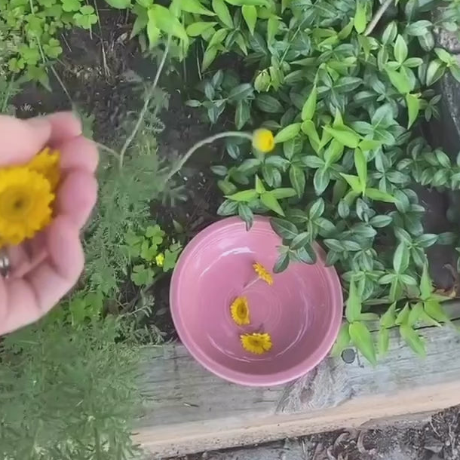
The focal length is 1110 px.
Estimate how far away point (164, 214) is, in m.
0.948
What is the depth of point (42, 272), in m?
0.623
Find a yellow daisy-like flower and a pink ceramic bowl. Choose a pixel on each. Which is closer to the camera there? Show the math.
Yellow daisy-like flower: at (16, 205), depth ~ 61.9 cm
Pink ceramic bowl: at (269, 305), depth ~ 90.5 cm
Compare the depths: 61.9 < 90.5
Closer: yellow daisy-like flower
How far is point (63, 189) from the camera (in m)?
0.628
